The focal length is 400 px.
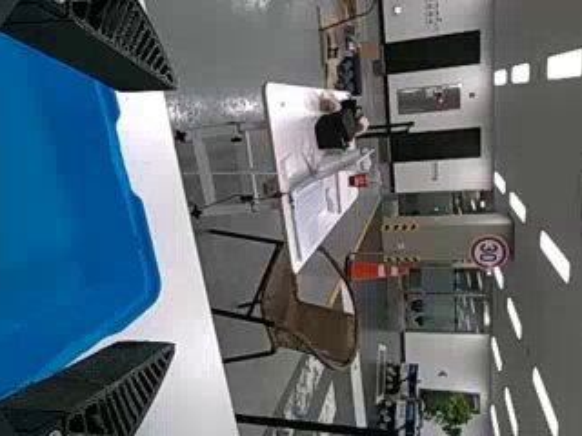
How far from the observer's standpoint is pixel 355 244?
6199 millimetres

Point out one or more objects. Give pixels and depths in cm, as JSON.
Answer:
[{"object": "blue bin", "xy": [68, 209], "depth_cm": 44.0}]

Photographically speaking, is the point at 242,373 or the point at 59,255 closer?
the point at 59,255

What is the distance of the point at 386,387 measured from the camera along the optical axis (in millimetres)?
8022

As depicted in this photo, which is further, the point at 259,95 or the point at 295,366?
the point at 295,366

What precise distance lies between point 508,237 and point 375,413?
4.255 metres

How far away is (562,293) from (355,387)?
3.025 meters

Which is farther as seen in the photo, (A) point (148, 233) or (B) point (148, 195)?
(B) point (148, 195)

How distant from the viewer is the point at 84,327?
390 mm

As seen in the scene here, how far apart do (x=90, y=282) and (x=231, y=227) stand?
1.963m

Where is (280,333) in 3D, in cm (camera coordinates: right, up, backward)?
(-4.4, -56.6, -193.9)

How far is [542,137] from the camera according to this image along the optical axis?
523.7 cm

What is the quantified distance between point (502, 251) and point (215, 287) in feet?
12.587

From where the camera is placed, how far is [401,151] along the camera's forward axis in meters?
9.406

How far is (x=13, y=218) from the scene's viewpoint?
38.8cm

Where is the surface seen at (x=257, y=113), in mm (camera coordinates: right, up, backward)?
(-235, 758, -2875)

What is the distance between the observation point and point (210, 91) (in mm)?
2316

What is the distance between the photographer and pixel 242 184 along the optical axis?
2499 mm
